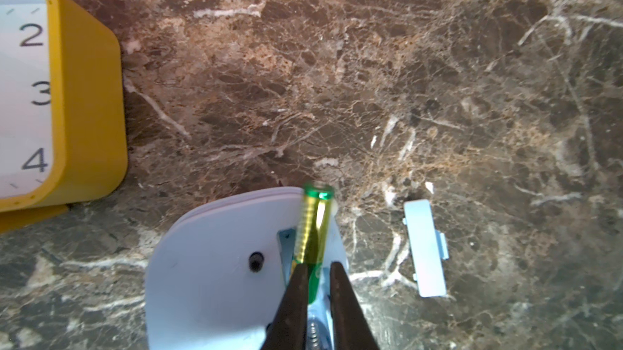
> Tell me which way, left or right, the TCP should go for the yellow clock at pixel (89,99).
Left
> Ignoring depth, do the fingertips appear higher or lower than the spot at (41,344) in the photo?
Higher
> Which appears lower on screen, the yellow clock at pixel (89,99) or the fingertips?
The fingertips
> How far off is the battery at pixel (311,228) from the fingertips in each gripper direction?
Left 0.1in; up 0.5in; forward 0.4in
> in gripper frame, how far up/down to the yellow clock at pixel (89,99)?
Up 2.1in
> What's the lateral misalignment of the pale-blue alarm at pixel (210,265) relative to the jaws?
Left 1.8in
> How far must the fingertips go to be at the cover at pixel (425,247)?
Roughly 3.8in
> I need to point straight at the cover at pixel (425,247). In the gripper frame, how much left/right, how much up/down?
Right 2.8in; down 1.7in
